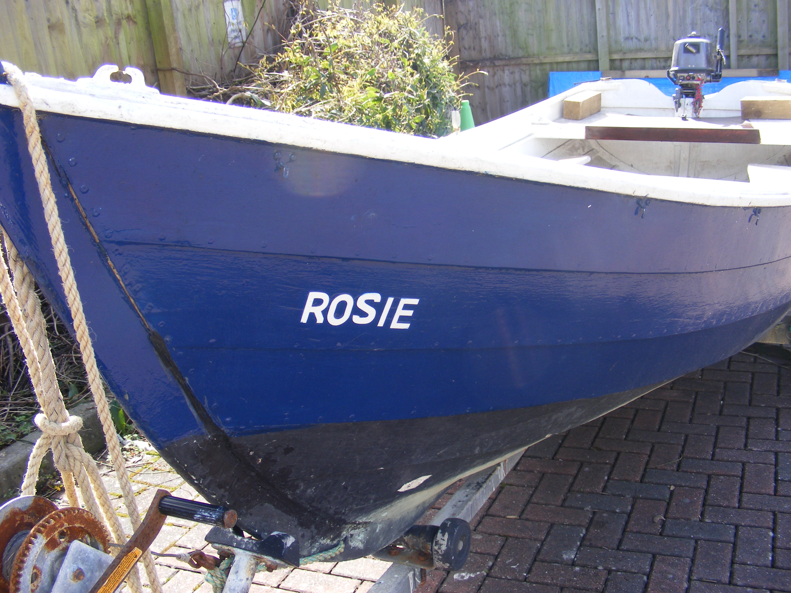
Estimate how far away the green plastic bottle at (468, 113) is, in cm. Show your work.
Opposite edges: (462, 100), (467, 129)
Real span ≈ 30.6 cm
Apparent span = sqrt((467 - 462)^2 + (129 - 100)^2) = 29 px
Focal length ≈ 670 px
Depth = focal length * real span / apparent span = 670 * 30.6 / 29 = 707.0 cm
